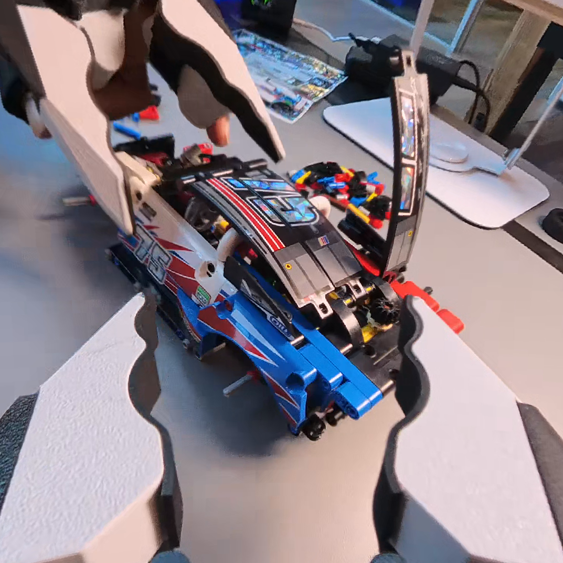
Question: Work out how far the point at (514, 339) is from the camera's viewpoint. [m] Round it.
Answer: 0.29 m

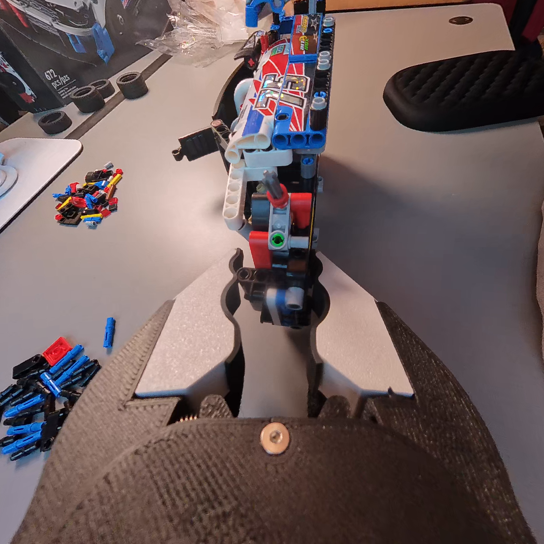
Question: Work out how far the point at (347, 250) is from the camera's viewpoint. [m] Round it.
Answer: 0.20 m

